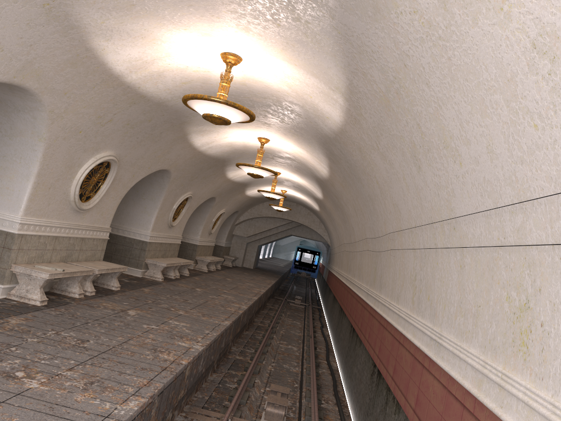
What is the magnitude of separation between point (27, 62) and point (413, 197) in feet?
15.1

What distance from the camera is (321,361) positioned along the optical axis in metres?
12.5

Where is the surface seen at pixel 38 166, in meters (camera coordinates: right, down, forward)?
(-3.61, -0.66, 7.23)

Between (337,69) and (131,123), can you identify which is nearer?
(337,69)

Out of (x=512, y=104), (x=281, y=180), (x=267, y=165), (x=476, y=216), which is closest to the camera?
(x=512, y=104)

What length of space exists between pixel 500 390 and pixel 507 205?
109 cm

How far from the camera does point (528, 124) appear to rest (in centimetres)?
246

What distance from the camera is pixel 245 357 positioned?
11208mm

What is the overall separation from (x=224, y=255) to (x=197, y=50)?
19855 millimetres

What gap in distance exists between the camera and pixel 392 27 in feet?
11.6

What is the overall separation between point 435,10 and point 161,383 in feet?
14.0

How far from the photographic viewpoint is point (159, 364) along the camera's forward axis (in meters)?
5.66

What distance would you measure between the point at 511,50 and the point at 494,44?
0.15m

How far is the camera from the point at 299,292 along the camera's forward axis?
32.9 m

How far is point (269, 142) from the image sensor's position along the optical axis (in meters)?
11.7

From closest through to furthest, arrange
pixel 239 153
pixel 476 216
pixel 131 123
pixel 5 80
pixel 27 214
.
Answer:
pixel 476 216, pixel 5 80, pixel 27 214, pixel 131 123, pixel 239 153

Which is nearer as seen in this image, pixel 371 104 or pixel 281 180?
pixel 371 104

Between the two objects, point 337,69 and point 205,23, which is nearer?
point 337,69

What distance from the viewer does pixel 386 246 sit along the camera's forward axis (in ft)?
24.7

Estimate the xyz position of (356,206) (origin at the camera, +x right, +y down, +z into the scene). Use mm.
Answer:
(1591, -86, 10117)

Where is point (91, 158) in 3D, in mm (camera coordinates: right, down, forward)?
(-3288, -911, 8463)

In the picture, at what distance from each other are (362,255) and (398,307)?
4.70 metres

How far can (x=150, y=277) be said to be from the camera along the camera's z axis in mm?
13238
